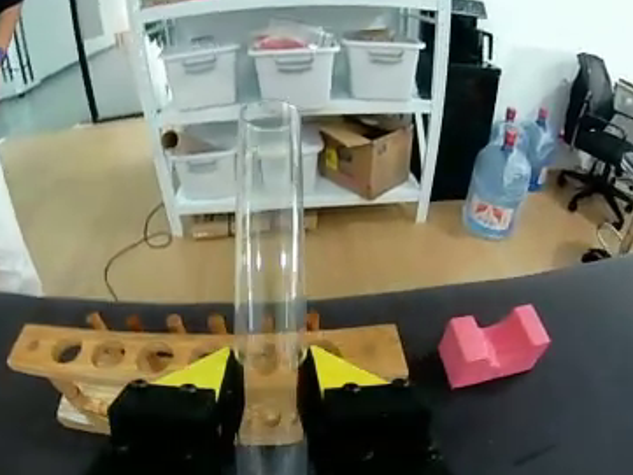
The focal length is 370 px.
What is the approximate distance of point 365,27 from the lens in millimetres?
1565

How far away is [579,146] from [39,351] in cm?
227.8

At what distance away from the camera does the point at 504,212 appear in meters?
1.495

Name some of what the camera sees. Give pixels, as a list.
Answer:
- glass test tube (267, 249)

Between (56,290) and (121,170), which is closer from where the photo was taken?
(56,290)

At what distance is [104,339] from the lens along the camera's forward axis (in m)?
0.190

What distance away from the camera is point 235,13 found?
1461 millimetres

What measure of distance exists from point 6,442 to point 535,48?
2388mm

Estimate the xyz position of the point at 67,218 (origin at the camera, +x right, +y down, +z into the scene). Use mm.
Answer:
(-1408, -94, 1763)

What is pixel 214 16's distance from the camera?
146.2 cm

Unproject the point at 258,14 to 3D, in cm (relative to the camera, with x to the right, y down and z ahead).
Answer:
(-24.8, -102.9, 147.5)

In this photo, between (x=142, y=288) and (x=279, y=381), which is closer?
(x=279, y=381)

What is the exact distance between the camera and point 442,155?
166.6 centimetres

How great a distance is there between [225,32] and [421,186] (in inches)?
45.67

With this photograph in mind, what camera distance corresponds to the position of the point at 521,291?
0.336 metres

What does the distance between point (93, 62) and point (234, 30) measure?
2.048 metres

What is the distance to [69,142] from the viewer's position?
2.612m

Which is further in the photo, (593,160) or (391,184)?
(593,160)
